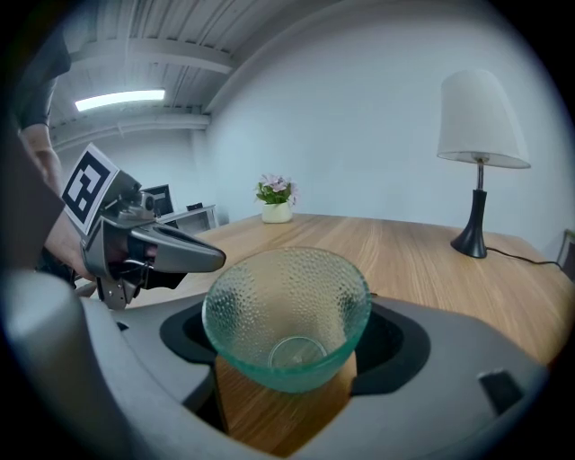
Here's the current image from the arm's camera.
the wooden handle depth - can't see any wooden handle
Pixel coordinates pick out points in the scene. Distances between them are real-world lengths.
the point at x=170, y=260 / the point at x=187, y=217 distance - 325.0 cm
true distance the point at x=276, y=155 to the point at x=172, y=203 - 246.5 cm
